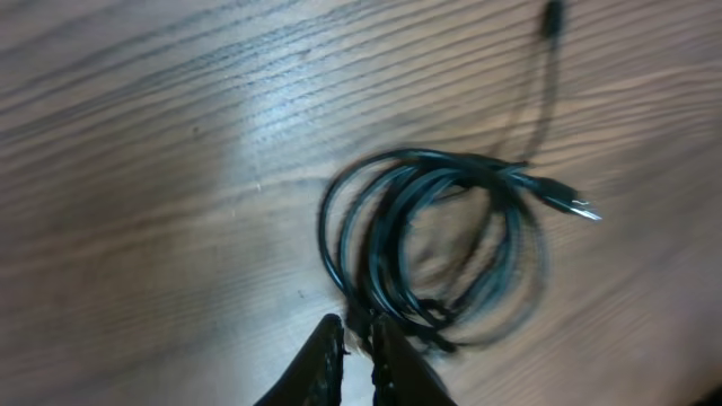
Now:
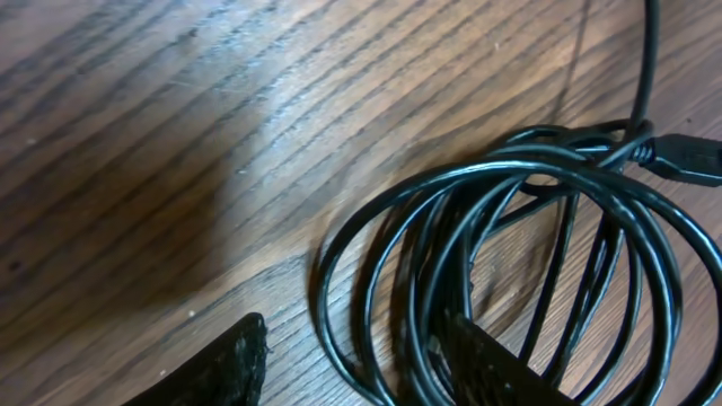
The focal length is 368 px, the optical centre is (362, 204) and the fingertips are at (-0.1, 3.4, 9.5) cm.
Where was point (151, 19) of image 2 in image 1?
[293, 40]
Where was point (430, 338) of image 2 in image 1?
[382, 255]
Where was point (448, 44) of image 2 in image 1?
[433, 94]
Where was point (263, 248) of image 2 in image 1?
[305, 167]
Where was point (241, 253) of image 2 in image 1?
[293, 164]
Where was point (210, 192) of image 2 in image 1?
[290, 127]
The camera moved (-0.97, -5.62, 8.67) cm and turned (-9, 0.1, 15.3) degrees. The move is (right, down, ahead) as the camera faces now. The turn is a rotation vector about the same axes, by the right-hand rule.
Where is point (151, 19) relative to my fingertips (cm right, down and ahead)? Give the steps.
Same point in image 1: (293, 40)
Lens distortion: small
Without the rotation = (293, 40) rotated by (9, -0.1, -15.3) degrees = (234, -7)
Disparity in x = 234 - 151 = 83 px
Pixels from centre = 234 - 362 = -128 px
Depth = (focal length * move right - pixels from centre * move ahead) / disparity = (368 * (-0.97) - (-128) * 8.67) / 83 = (-356.96 - (-1109.76)) / 83 = 752.8 / 83 = 9.1 cm
Right of the camera = (x - centre x) * depth / focal length = (151 - 362) * 9.1 / 368 = -5.2 cm
Down from the camera = (y - centre y) * depth / focal length = (19 - 204) * 9.1 / 368 = -4.6 cm
From the fingertips = (right, down, depth) - fingertips = (-5.2, -4.6, 9.1) - (-0.1, 3.4, 9.5) = (-5.1, -8.0, -0.4) cm
Is that point where the fingertips would close? no
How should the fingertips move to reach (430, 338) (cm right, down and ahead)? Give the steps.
Same point in image 1: (382, 255)
Lens distortion: small
Without the rotation = (382, 255) rotated by (9, -0.1, -15.3) degrees = (386, 191)
Disparity in y = 191 - 338 = -147 px
Pixels from centre = 191 - 204 = -13 px
Depth = (focal length * move down - pixels from centre * move ahead) / disparity = (368 * (-5.62) - (-13) * 8.67) / (-147) = (-2068.16 - (-112.71)) / (-147) = -1955.45 / (-147) = 13.3 cm
Right of the camera = (x - centre x) * depth / focal length = (430 - 362) * 13.3 / 368 = 2.5 cm
Down from the camera = (y - centre y) * depth / focal length = (338 - 204) * 13.3 / 368 = 4.8 cm
From the fingertips = (right, down, depth) - fingertips = (2.5, 4.8, 13.3) - (-0.1, 3.4, 9.5) = (2.6, 1.4, 3.8) cm
Is that point where the fingertips would close? no
